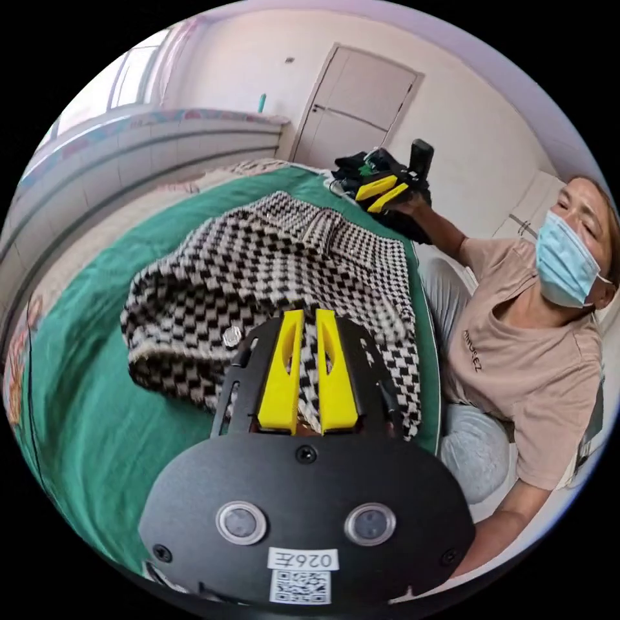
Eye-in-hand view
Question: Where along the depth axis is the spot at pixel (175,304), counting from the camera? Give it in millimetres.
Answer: 238 millimetres.

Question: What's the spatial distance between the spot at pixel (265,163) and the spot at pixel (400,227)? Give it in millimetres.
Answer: 939 millimetres.

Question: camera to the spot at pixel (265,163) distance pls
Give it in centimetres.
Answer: 92.3 centimetres.

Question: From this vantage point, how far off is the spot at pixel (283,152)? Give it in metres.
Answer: 2.037 metres.

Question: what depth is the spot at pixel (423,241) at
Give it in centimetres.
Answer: 83.0 centimetres.

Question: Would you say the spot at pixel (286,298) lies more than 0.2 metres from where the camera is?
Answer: Yes.

